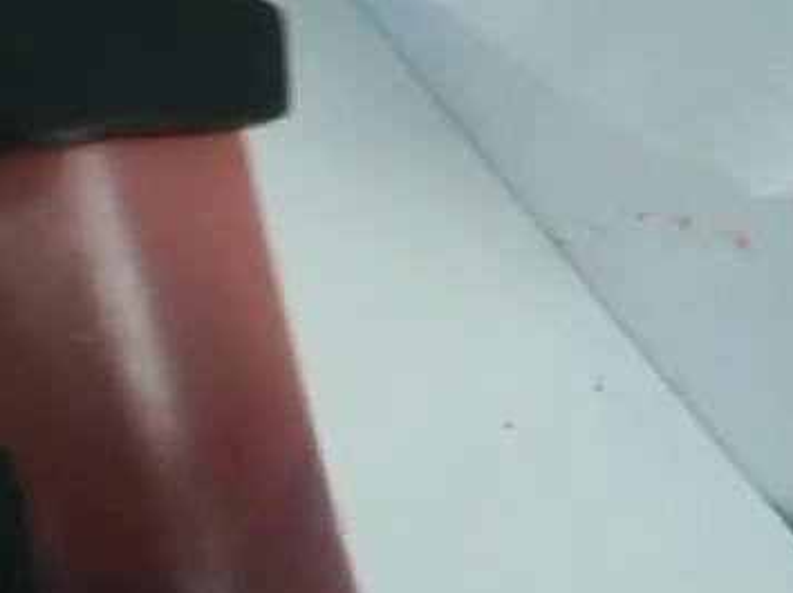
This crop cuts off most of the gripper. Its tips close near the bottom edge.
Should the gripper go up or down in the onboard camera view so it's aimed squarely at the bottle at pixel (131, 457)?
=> up
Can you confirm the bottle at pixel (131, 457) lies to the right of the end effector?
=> nope
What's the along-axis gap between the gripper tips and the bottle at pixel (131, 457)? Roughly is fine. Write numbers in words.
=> one centimetre
